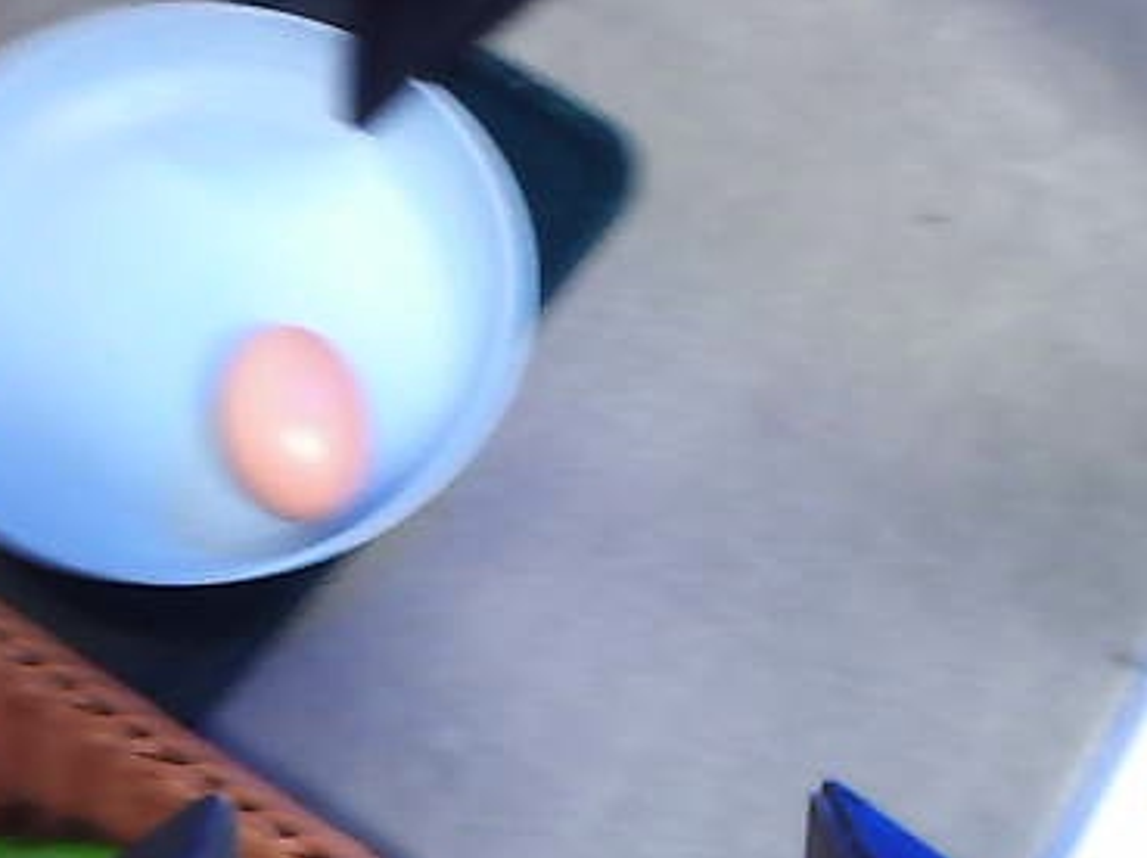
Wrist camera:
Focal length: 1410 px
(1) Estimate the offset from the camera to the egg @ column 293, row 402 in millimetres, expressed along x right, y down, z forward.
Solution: [-75, -25, 423]
